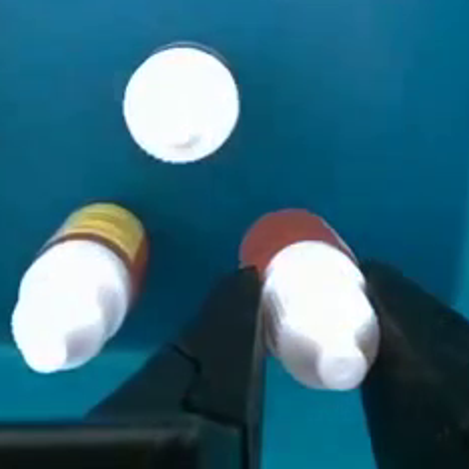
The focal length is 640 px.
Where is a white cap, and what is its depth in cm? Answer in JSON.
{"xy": [183, 91], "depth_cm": 10.2}
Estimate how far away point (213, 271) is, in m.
0.14
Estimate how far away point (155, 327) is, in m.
0.14
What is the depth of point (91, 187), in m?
0.14
